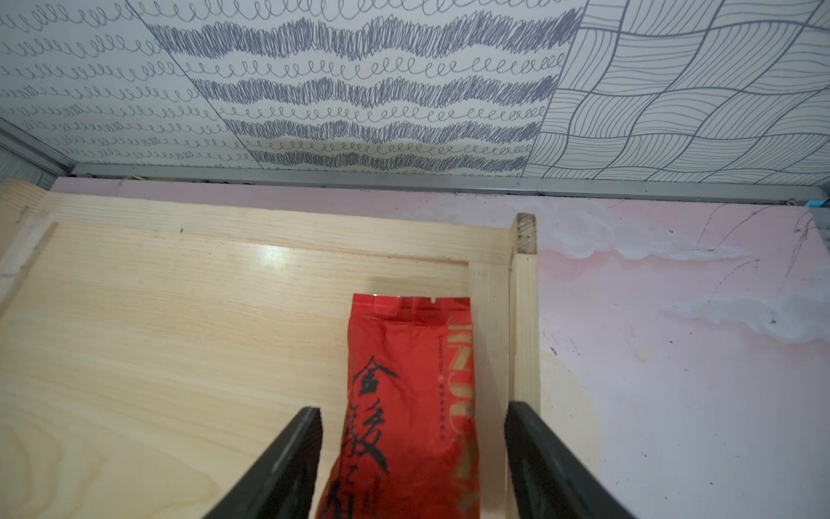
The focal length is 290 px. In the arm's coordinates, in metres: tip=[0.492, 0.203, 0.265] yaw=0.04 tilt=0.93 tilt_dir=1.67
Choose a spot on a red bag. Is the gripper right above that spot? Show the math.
Red bag: pixel (404, 471)
Spot straight below the gripper: (414, 419)
Error right in the picture: about -0.004 m
Error up in the picture: about -0.014 m
Picture right, in the arm's axes = (cos(yaw), sin(yaw)) = (cos(0.04), sin(0.04)) = (0.999, 0.040)
Picture up, in the arm's axes = (-sin(yaw), cos(yaw)) = (-0.040, 0.999)
Move = error right * picture right + error up * picture up = -0.004 * (0.999, 0.040) + (-0.014) * (-0.040, 0.999) = (-0.003, -0.014) m
Target = tip + move = (0.492, 0.203) + (-0.003, -0.014) = (0.489, 0.189) m
Length of the move = sqrt((-0.003)^2 + (-0.014)^2) = 0.014 m
Lined up (within 0.02 m)? 0.014 < 0.02, so yes
